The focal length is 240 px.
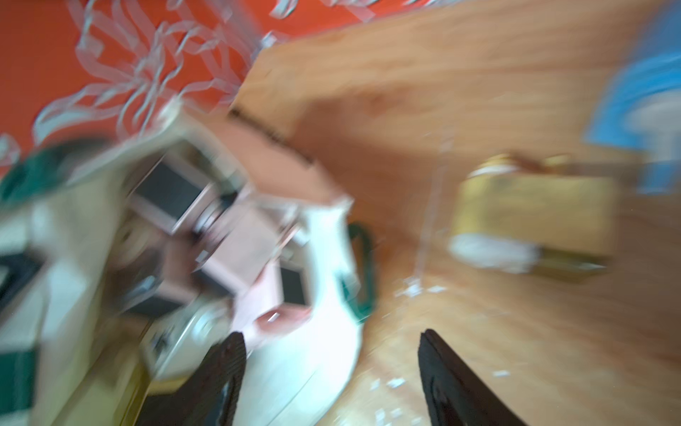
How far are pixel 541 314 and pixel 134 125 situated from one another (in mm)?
731

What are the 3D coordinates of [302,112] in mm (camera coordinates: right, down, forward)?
(-59, -167, 444)

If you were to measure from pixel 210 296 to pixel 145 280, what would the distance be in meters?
0.060

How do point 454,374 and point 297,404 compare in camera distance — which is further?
point 297,404

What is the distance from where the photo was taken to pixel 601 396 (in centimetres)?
15.1

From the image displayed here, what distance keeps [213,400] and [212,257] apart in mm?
166

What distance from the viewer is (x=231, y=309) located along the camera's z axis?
0.831 ft

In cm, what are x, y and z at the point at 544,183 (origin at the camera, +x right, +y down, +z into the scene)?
(15.3, -1.8, 17.3)

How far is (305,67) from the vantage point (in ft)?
1.630

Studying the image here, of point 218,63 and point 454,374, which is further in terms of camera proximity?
point 218,63

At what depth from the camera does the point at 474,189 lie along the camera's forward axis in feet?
0.653

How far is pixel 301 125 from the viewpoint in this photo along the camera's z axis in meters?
0.428

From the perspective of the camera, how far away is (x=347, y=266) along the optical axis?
0.699ft

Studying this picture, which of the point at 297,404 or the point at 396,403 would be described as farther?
the point at 297,404

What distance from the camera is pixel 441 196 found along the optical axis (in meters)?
0.249

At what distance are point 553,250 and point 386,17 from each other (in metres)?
0.423

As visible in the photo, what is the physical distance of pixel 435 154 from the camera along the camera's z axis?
26.9cm

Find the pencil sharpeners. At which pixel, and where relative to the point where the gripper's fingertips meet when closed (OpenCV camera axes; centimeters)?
(235, 244), offset (-9.5, -1.9, 13.4)
